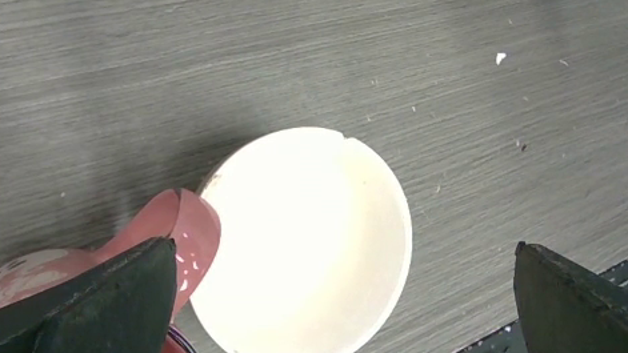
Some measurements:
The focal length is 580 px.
Which way is the white bowl at (296, 296) from the fingertips, left or right, and how far? Reply in plain English.
Answer: Around 2.8 cm to the left.
In the approach direction, what's the distance between the fingertips and the white bowl at (296, 296)? Reply in plain English.
Answer: Something like 6.8 cm.
